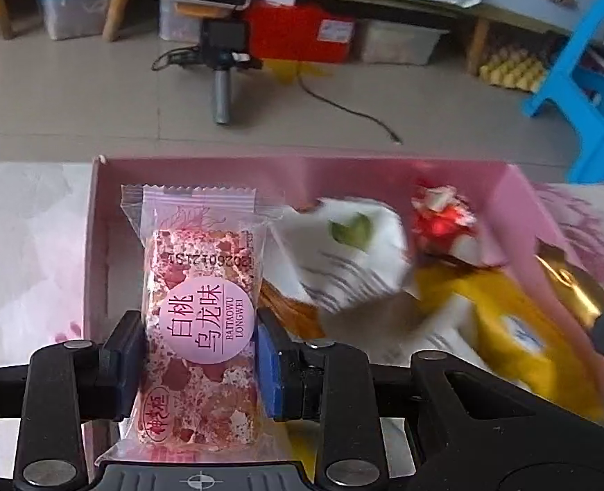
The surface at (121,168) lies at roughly 9.3in from the camera.
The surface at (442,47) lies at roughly 51.0in from the camera.
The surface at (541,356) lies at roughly 8.3in from the camera.
